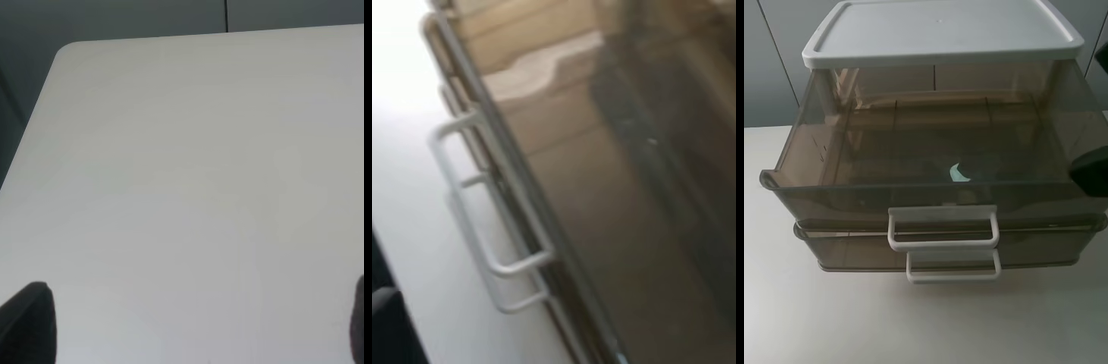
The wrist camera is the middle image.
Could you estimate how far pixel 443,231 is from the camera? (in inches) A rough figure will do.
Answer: 18 in
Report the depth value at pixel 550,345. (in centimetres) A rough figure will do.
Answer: 43 cm
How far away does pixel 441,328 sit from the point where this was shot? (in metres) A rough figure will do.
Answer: 0.43 m
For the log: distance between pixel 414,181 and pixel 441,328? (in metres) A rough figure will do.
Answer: 0.15 m
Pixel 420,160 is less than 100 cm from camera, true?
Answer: Yes
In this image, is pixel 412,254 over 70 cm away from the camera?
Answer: No
